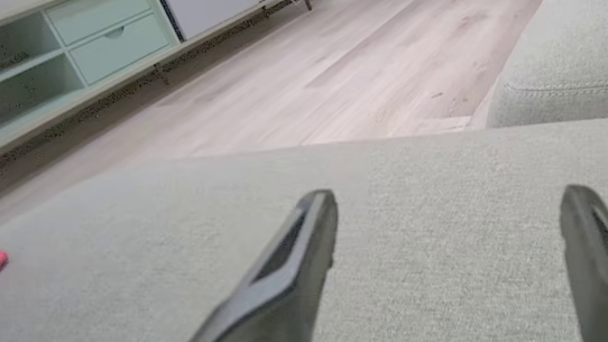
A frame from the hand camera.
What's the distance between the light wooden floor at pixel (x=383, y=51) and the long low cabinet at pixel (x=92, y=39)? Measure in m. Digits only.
1.1
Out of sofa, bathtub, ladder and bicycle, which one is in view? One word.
Sofa
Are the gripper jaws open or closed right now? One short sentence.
The gripper jaws are open.
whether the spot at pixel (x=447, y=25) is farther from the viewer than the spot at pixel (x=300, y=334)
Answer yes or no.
Yes.
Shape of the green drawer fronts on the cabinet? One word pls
Rectangular
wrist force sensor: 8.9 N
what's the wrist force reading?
8.9 N
